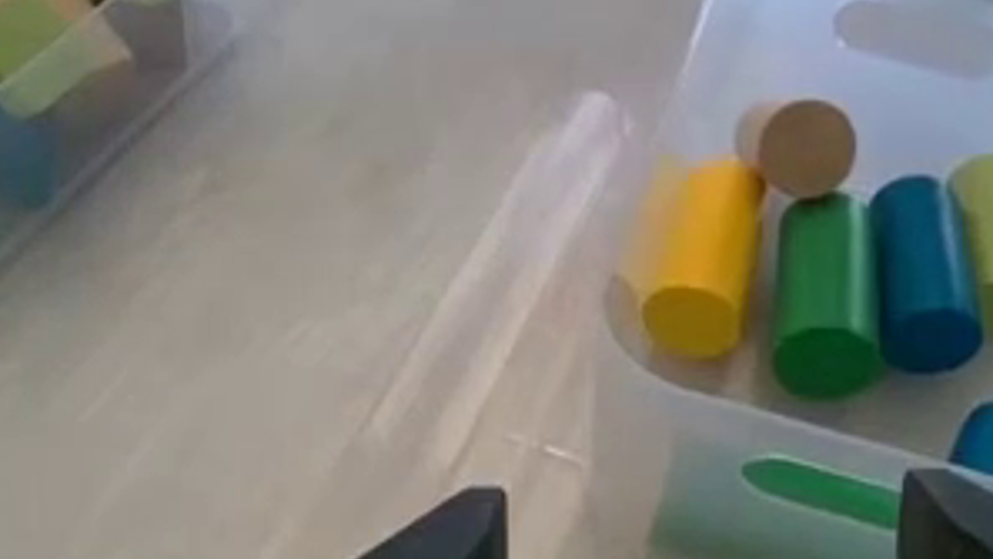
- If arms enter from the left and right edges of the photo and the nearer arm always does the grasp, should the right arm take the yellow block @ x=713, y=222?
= yes
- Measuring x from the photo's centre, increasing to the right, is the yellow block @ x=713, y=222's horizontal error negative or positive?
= positive
